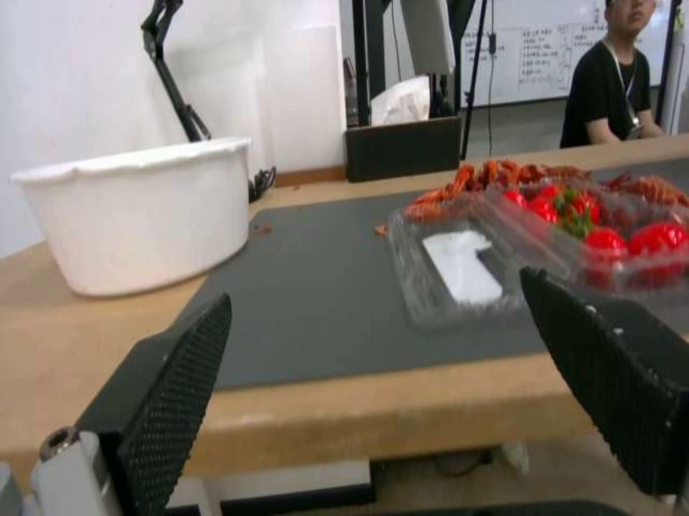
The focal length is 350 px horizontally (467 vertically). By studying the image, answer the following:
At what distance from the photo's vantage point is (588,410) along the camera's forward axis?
88 mm

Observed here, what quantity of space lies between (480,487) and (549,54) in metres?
2.313

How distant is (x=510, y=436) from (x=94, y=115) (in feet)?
2.982

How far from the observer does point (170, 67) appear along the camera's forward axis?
0.737 m

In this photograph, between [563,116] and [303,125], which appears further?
[563,116]

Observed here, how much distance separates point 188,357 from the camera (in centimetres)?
9.2

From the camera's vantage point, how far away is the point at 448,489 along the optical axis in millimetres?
1054

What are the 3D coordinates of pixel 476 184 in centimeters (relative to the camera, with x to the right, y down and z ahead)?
(16.7, -7.2, 44.1)

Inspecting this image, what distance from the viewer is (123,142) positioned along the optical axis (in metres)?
0.768

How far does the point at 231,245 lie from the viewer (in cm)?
37.6

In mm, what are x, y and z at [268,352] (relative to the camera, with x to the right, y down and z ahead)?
(-48, 44, 222)

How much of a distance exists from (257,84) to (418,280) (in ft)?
1.985

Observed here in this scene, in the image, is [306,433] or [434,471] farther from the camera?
[434,471]

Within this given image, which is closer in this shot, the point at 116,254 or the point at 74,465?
the point at 74,465

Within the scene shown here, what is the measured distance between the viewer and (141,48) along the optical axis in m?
0.723

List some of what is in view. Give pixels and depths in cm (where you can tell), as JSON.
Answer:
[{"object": "clear plastic tray", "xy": [460, 271]}, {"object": "large white bowl", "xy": [136, 207], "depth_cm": 29.6}]

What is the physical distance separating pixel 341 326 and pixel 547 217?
0.200m

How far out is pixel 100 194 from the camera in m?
0.285
